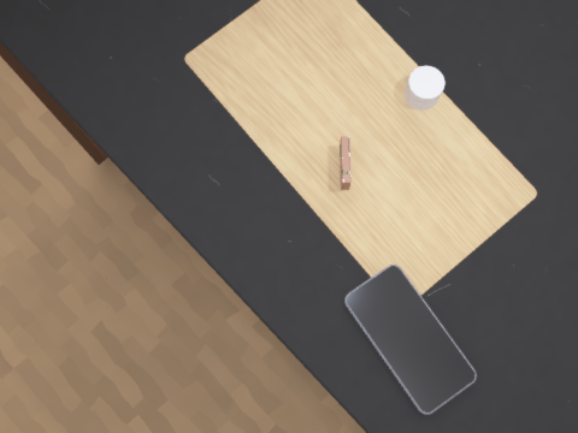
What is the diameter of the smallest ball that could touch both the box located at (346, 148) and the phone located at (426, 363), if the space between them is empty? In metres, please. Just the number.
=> 0.100
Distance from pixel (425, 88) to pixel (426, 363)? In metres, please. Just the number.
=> 0.314
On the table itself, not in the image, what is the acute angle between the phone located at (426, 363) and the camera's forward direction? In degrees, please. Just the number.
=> 30
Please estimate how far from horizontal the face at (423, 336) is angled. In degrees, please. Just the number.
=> 0
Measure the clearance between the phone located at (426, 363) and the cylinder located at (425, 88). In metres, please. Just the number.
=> 0.194
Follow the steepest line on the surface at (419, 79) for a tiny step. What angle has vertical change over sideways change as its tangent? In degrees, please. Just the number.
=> 0
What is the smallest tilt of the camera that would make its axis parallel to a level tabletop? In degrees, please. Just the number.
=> 76
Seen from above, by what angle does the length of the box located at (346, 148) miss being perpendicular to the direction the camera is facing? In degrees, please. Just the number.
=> 90
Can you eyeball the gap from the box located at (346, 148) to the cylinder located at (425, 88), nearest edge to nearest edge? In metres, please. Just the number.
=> 0.091
